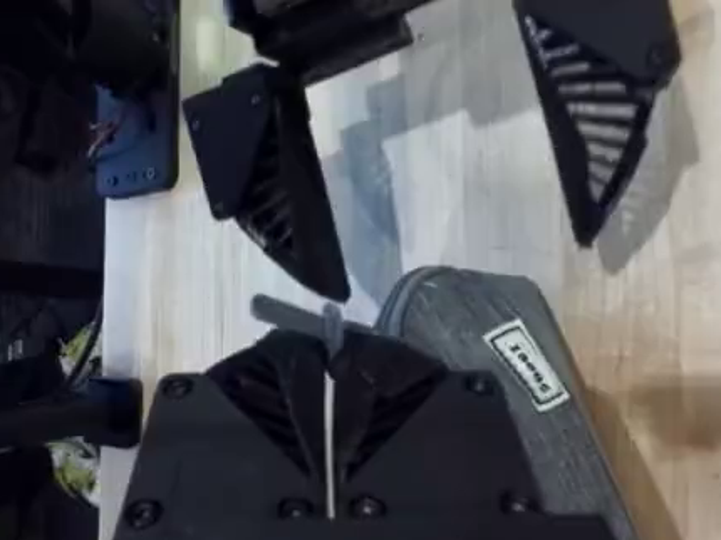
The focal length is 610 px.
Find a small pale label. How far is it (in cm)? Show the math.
Location: (508, 337)
Endpoints: (500, 325), (554, 406)
Size in pixels = √((554 − 500)² + (406 − 325)²) = 97 px
True size ≈ 3.6 cm
Distance from the camera = focal length × true size / size in pixels = 610 × 3.6 / 97 = 22.6 cm
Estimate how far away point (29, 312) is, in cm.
184.2
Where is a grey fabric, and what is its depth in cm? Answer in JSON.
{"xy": [448, 304], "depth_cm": 23.7}
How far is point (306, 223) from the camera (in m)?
0.256
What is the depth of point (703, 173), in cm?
25.8
